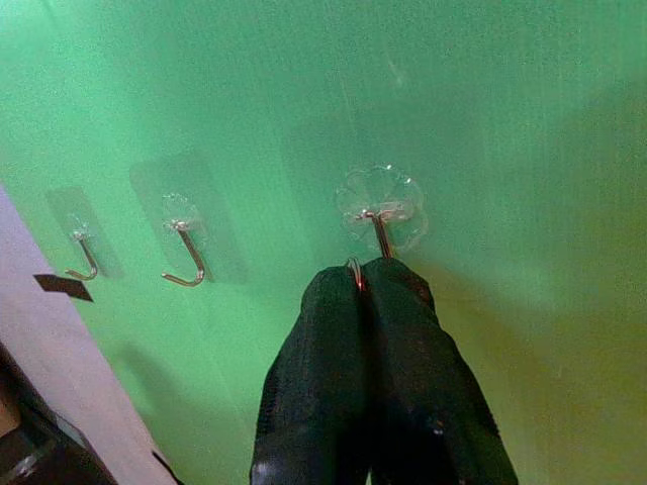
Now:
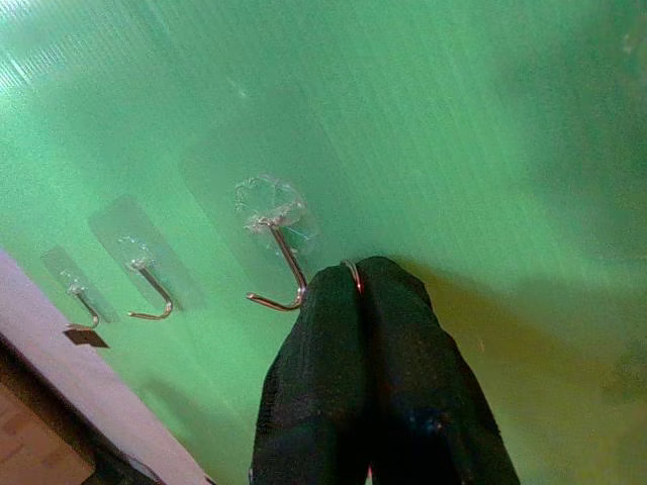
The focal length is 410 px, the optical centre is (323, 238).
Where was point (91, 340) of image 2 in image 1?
[72, 290]
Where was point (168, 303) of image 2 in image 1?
[200, 271]
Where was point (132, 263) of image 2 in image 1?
[173, 222]
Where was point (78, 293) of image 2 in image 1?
[82, 239]
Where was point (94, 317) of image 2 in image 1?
[92, 268]
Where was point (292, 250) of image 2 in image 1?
[390, 246]
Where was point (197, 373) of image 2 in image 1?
[198, 347]
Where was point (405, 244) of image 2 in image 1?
[523, 266]
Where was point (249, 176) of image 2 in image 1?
[367, 164]
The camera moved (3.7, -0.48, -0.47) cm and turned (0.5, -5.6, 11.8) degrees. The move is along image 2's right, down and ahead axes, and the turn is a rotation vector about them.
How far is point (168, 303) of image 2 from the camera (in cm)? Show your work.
In image 1: (200, 271)
Lens distortion: small
Corrected for the turn = (200, 271) rotated by (-0.5, 5.6, -11.8) degrees = (252, 294)
Parallax in x = 252 − 168 = 84 px
Pixels from centre = 252 − 323 = -71 px
Depth = (focal length × move right − pixels from centre × move ahead) ÷ parallax = (410 × 3.7 − (-71) × (-0.47)) ÷ 84 = (1517 − 33.37) ÷ 84 = 1483.63 ÷ 84 = 17.7 cm
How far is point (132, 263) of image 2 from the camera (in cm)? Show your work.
In image 1: (173, 222)
Lens distortion: small
Corrected for the turn = (173, 222) rotated by (-0.5, 5.6, -11.8) degrees = (217, 252)
Parallax in x = 217 − 132 = 85 px
Pixels from centre = 217 − 323 = -106 px
Depth = (focal length × move right − pixels from centre × move ahead) ÷ parallax = (410 × 3.7 − (-106) × (-0.47)) ÷ 85 = (1517 − 49.82) ÷ 85 = 1467.18 ÷ 85 = 17.3 cm
